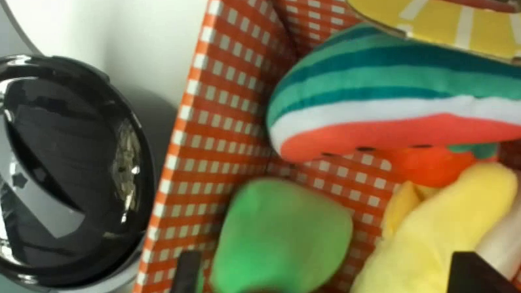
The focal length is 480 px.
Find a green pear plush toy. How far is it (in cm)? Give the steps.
Position in the image: (286, 233)
Edge pixels: (220, 233), (331, 275)
Size in the image = √((331 - 220)² + (275 - 233)²) = 119 px
Physical size ≈ 5.7 cm
Depth = focal length · physical size / size in the image = 480 · 5.7 / 119 = 23.0 cm
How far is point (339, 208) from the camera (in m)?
0.241
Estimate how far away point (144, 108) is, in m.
0.276
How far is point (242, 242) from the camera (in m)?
0.226
